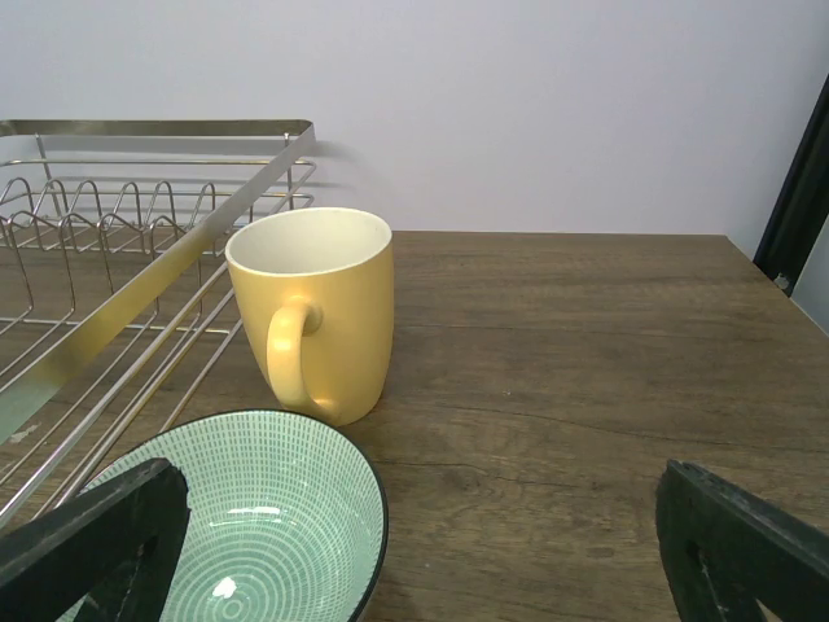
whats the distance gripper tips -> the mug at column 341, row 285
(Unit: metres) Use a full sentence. The Euclidean distance from the gripper fingertips to the mug at column 341, row 285 is 0.140 m.
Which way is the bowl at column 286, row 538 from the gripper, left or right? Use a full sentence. With respect to the fingers, the bowl at column 286, row 538 is located on the left.
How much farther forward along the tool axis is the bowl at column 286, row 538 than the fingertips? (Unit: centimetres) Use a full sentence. The forward offset of the bowl at column 286, row 538 from the gripper's fingertips along the gripper's pointing direction is 7.1 cm.
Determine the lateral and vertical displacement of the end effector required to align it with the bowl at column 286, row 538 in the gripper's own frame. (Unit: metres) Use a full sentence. The in-plane displacement from the gripper axis to the bowl at column 286, row 538 amounts to 0.053 m to the left and 0.096 m down.
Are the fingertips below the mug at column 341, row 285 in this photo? Yes.
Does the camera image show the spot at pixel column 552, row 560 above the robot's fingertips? No.
